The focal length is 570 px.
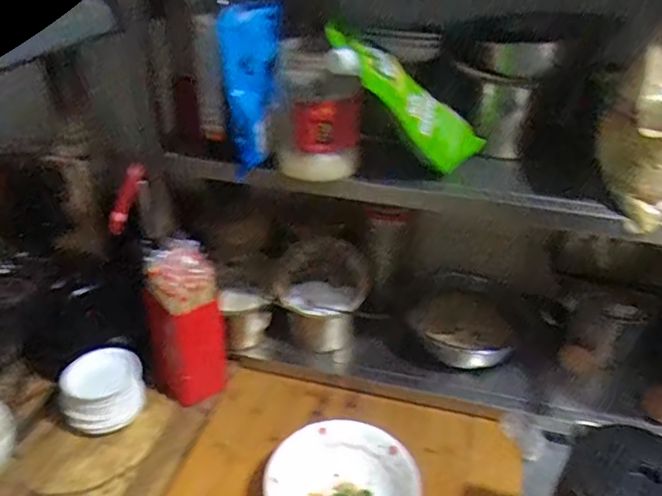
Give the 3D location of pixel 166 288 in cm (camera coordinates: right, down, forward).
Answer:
(-21.3, 5.3, 74.3)

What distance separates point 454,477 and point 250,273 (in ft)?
1.437

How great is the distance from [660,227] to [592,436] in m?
0.262

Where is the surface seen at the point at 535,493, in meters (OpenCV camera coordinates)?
(0.280, 0.337, 0.787)

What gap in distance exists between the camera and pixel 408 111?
67.5 centimetres

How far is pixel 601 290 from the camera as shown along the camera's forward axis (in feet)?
2.925

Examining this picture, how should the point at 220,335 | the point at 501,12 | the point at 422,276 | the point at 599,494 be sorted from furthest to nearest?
the point at 422,276, the point at 220,335, the point at 501,12, the point at 599,494

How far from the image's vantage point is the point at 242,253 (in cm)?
94.2

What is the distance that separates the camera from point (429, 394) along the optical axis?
0.862m

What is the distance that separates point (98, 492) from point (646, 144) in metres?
0.768

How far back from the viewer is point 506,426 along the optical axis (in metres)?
0.839

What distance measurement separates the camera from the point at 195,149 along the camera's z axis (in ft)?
2.781

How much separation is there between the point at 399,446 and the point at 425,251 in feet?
1.125

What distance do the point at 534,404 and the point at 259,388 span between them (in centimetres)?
41.9

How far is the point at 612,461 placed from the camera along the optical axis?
0.559m

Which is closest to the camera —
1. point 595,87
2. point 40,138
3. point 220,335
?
point 595,87

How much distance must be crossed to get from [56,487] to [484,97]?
29.52 inches

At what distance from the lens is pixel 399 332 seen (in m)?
0.892

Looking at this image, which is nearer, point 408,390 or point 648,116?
point 648,116

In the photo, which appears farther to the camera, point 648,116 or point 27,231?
point 27,231

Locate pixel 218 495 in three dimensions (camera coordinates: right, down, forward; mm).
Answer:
(-140, 308, 712)

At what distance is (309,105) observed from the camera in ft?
2.189
